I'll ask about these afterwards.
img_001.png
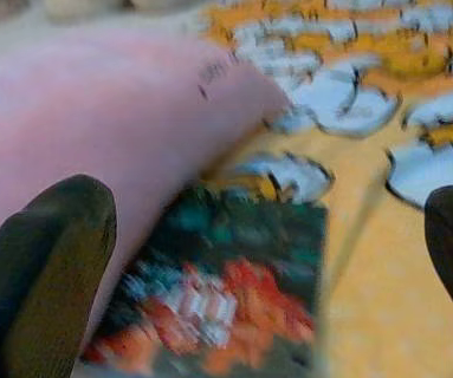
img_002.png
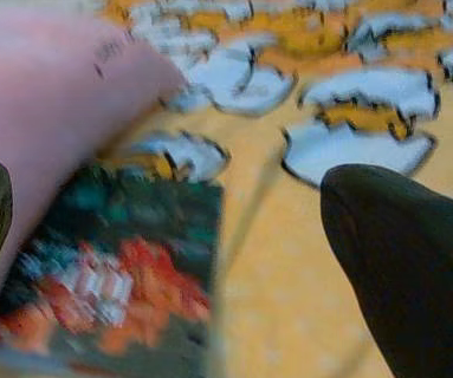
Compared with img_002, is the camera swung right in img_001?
no

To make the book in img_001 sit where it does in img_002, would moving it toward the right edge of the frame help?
no

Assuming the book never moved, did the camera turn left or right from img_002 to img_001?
left

